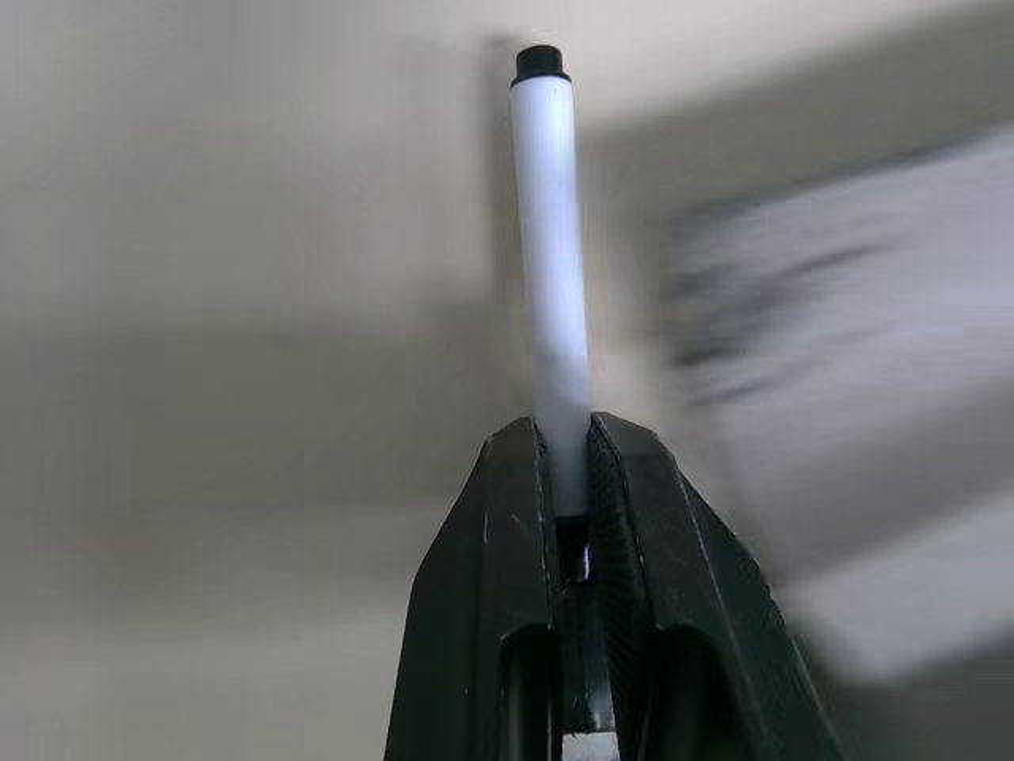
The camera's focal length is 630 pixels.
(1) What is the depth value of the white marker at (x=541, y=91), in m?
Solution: 0.087 m
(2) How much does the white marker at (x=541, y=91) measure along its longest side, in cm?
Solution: 6.7 cm
